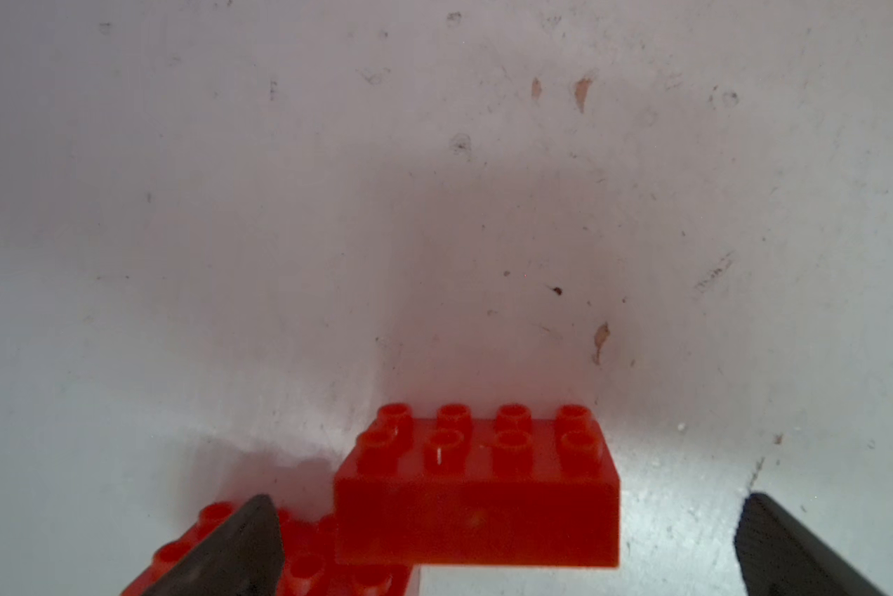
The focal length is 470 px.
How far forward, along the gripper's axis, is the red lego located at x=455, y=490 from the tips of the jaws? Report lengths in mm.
10 mm
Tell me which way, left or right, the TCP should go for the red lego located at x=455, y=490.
left
